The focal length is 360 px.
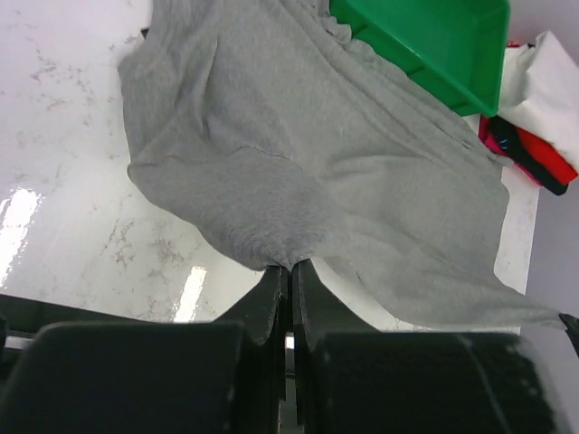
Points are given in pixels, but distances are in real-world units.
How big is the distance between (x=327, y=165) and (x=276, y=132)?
0.095 metres

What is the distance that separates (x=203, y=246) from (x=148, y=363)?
0.387 metres

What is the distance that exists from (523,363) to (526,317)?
1.963 feet

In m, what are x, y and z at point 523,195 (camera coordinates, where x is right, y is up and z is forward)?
(0.518, 0.052, 0.793)

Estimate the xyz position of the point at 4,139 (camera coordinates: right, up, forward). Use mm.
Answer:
(-259, 71, 313)

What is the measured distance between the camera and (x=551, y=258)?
818mm

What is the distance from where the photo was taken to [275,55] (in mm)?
463

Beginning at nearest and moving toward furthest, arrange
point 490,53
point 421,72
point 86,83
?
1. point 86,83
2. point 421,72
3. point 490,53

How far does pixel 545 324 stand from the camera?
1.707 ft

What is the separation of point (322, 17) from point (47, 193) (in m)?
0.410

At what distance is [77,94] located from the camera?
1.126 feet

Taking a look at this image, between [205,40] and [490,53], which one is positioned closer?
[205,40]

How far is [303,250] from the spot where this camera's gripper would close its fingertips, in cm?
1.5

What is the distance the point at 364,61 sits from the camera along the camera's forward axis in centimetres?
54.5

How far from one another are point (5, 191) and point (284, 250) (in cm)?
31.1

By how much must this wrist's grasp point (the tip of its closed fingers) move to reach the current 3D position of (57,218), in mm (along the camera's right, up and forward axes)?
(-223, 19, 183)

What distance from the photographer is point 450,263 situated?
24.29 inches

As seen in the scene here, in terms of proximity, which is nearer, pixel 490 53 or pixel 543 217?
pixel 490 53

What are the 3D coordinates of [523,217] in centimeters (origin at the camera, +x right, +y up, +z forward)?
(51.6, 0.2, 79.1)

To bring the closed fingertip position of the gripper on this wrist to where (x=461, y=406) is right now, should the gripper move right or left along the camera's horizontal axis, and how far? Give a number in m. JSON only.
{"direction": "right", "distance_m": 0.016}

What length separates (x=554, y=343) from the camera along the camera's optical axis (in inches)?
29.94

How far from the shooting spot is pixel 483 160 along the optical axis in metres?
0.709

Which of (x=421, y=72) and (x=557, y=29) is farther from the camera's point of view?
(x=557, y=29)

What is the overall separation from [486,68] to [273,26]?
0.441m

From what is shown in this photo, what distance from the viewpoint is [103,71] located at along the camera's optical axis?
356mm

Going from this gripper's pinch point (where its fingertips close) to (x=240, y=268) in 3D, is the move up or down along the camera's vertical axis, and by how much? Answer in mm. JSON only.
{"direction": "down", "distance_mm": 42}

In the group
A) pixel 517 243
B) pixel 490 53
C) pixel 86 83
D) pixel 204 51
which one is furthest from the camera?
pixel 517 243
